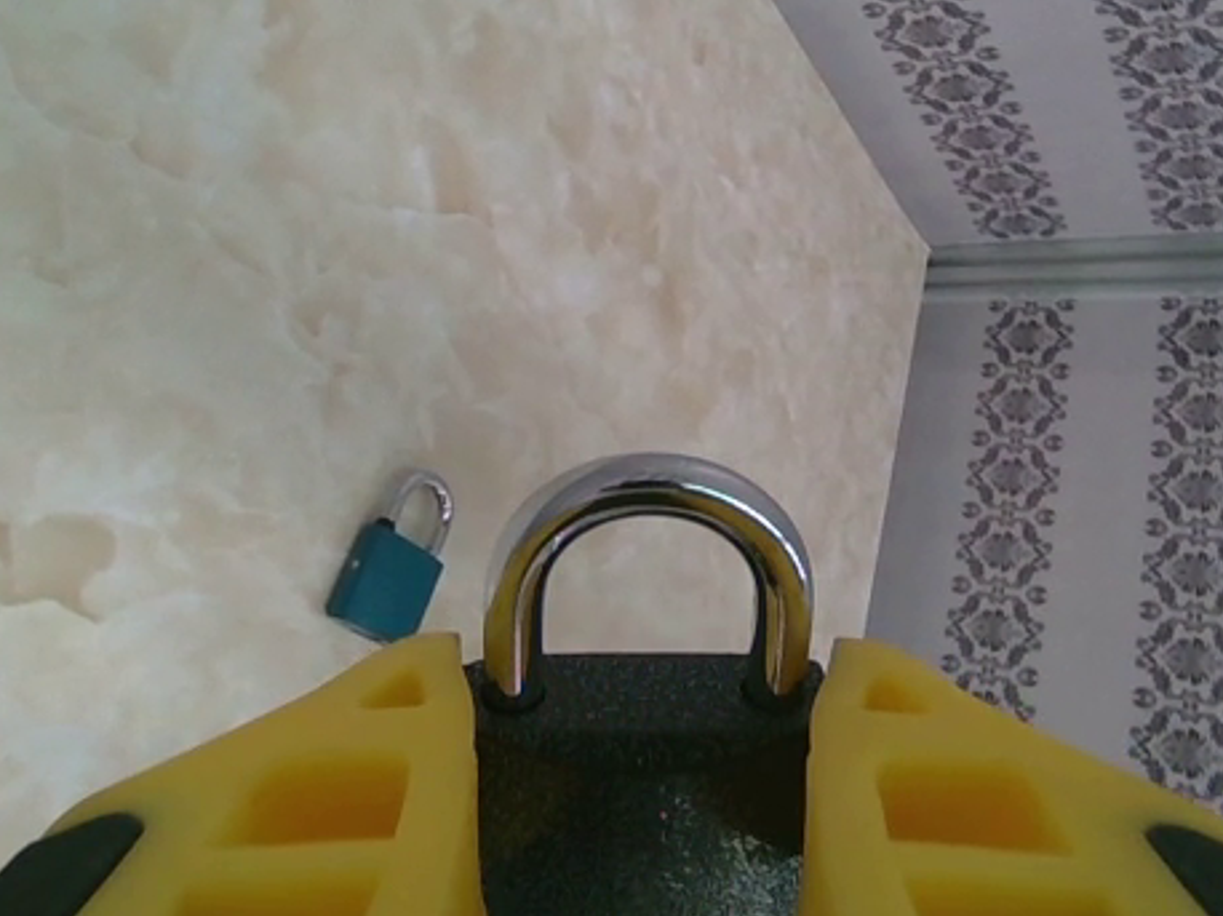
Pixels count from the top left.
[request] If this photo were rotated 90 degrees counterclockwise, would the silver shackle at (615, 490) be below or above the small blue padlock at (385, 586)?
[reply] above
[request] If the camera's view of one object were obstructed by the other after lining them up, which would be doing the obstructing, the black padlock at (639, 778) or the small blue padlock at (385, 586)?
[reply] the black padlock
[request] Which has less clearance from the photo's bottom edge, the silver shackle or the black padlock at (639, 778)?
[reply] the black padlock
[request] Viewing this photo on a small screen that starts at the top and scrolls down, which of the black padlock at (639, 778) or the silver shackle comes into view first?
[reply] the silver shackle
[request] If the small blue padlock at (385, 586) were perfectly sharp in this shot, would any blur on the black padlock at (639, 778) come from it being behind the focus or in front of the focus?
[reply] in front of the focus
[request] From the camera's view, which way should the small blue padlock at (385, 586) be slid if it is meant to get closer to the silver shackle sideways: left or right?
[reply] right
